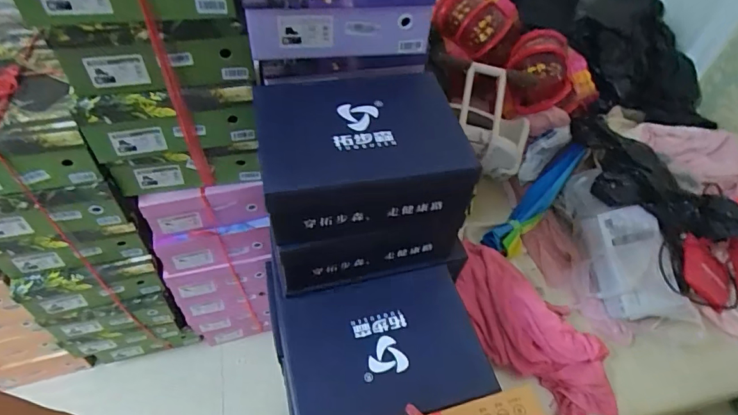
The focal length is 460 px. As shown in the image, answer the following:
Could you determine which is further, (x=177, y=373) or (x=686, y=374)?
(x=177, y=373)

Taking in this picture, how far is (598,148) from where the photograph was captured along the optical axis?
3.981 ft

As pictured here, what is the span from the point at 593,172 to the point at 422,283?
0.694 m

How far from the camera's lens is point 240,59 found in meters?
0.728

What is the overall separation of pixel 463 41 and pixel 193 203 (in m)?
0.996

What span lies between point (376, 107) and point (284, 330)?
14.69 inches

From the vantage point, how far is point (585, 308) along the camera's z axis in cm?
107.1

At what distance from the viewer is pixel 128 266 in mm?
1018

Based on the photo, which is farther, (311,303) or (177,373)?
(177,373)

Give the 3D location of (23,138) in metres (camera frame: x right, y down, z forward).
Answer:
(-0.547, -0.110, 0.741)

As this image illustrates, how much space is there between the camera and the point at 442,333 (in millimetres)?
714

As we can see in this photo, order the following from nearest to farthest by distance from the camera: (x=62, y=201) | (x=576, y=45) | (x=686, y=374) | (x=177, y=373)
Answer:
(x=62, y=201) → (x=686, y=374) → (x=576, y=45) → (x=177, y=373)

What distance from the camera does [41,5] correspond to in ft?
1.980

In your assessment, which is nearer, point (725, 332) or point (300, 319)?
point (300, 319)

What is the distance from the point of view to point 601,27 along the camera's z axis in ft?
4.063

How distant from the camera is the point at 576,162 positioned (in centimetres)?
121.9

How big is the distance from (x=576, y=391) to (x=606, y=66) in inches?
31.35

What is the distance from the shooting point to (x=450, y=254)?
31.35 inches

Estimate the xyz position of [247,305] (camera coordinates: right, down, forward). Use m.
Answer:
(-0.328, 0.265, 1.248)

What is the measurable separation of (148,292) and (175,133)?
18.39 inches

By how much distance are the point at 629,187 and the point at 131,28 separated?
3.385ft

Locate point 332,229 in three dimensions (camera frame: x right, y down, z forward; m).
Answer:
(-0.052, 0.032, 0.660)

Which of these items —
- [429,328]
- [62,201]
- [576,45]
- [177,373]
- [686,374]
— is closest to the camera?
[429,328]
